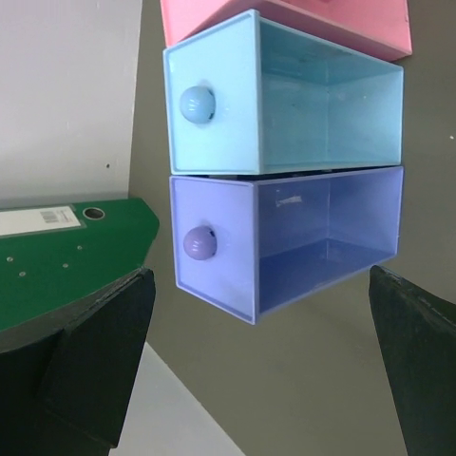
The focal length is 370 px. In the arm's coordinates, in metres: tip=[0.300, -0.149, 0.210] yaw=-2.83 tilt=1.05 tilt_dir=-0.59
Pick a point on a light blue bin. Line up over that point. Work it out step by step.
Light blue bin: pixel (238, 113)
Where the gripper would land: (448, 232)
Offset right in the picture ≈ -0.039 m
Offset up in the picture ≈ 0.070 m
Picture right, in the arm's axes = (cos(yaw), sin(yaw)) = (cos(-2.83), sin(-2.83)) = (-0.952, -0.307)
Picture up, in the arm's axes = (-sin(yaw), cos(yaw)) = (0.307, -0.952)
Move = offset right · picture right + offset up · picture up = -0.039 · (-0.952, -0.307) + 0.070 · (0.307, -0.952) = (0.059, -0.055) m
New position = tip + move = (0.300, -0.149) + (0.059, -0.055) = (0.359, -0.204) m
Length of the move = √(0.059² + (-0.055)²) = 0.081 m
Lined up already (within 0.02 m)? 0.081 ≥ 0.02, so no
